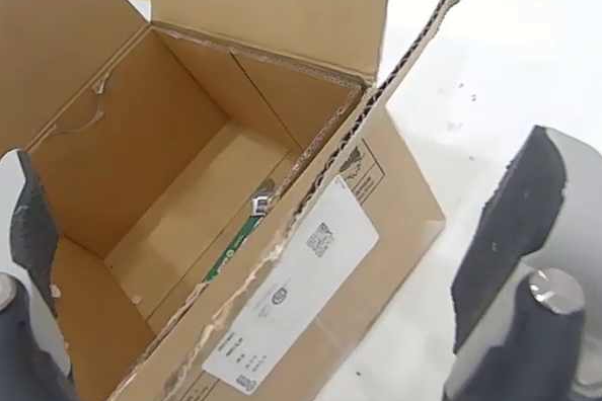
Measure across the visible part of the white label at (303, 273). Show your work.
Actual size: about 13.1 cm
Opposite edges: (220, 379), (359, 204)
Apparent size = sqrt((359 - 220)^2 + (379 - 204)^2) = 223 px
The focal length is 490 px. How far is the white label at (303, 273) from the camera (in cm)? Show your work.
Depth = focal length * actual size / apparent size = 490 * 13.1 / 223 = 28.8 cm
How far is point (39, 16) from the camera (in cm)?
45.1
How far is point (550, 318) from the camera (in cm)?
6.8
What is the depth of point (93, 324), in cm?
37.9
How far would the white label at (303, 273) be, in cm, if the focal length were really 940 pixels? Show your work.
Depth = focal length * actual size / apparent size = 940 * 13.1 / 223 = 55.2 cm
